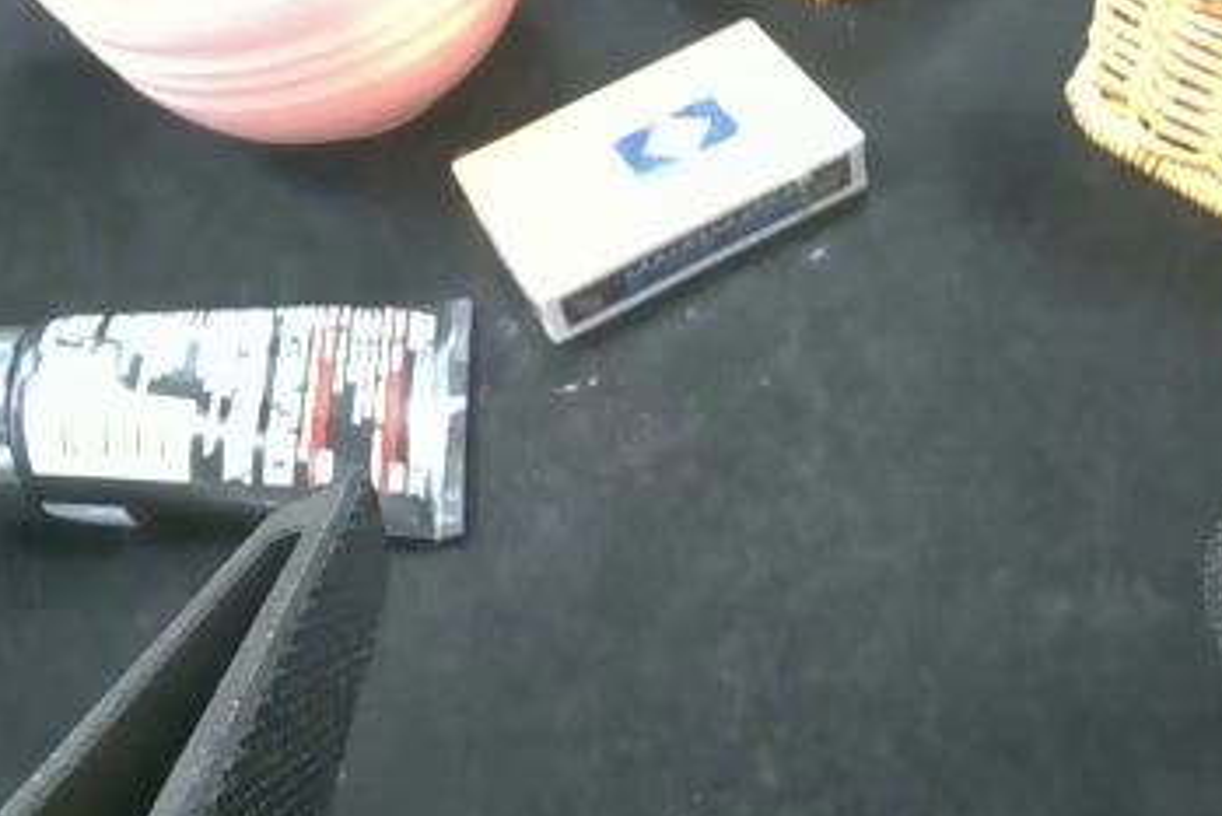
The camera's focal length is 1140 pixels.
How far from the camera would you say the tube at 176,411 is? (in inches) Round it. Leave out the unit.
10
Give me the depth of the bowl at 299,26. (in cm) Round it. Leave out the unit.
28
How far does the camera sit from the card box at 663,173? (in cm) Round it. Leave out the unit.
30
